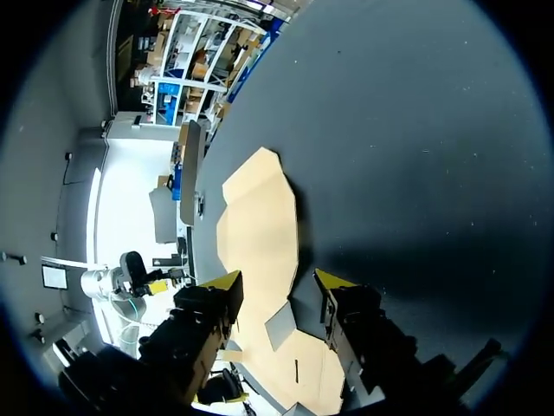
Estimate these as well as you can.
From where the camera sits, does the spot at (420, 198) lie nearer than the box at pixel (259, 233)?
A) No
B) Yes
B
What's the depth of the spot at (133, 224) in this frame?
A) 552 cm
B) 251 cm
B
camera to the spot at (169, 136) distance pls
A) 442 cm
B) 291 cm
B
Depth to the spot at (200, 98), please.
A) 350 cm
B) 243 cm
B
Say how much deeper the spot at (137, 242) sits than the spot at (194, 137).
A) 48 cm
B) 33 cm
A
